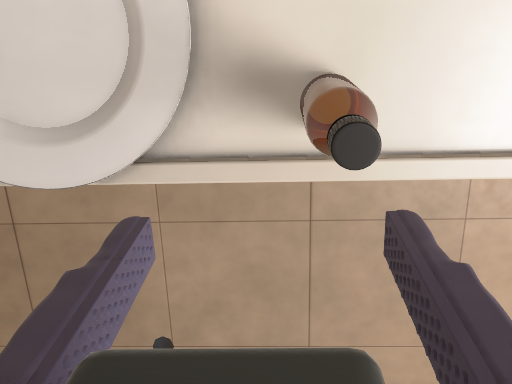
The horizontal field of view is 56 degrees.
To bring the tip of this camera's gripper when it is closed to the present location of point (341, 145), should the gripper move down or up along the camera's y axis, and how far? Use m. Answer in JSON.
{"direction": "up", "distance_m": 0.041}

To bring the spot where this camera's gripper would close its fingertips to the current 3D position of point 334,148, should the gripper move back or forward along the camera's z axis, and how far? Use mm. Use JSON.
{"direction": "forward", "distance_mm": 93}

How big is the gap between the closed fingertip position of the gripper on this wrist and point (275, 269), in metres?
1.320

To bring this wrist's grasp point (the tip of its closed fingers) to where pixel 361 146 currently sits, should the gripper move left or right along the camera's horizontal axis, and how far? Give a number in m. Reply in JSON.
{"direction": "right", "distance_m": 0.054}

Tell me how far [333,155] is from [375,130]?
0.085 feet

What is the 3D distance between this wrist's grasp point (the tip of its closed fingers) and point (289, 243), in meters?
1.278

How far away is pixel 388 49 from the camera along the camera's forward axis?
376mm

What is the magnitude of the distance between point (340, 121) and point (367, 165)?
2.9cm

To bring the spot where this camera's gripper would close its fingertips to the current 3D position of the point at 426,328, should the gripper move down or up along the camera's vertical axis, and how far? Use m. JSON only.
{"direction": "down", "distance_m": 0.019}

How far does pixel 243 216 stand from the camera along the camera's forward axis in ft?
4.626

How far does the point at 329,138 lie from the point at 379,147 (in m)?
0.028

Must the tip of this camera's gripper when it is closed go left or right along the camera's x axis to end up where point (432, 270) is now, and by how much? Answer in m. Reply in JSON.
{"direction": "right", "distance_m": 0.042}

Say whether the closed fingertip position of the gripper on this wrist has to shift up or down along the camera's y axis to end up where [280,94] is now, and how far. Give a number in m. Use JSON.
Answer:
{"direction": "up", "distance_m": 0.095}

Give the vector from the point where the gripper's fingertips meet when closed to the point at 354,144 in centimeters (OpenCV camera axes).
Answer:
(5.0, -4.1, 9.2)

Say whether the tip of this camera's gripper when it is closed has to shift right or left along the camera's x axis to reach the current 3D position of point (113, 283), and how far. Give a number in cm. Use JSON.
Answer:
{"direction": "left", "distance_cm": 4.3}

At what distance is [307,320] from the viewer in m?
1.527

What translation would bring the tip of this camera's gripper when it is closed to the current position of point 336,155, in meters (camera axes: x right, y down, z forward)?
(0.040, -0.035, 0.094)

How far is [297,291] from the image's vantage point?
4.893ft

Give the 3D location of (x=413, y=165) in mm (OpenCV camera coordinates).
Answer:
(132, -22, 398)

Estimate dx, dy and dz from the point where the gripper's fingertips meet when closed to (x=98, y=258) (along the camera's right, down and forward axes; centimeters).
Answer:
(-4.9, 0.4, -3.0)
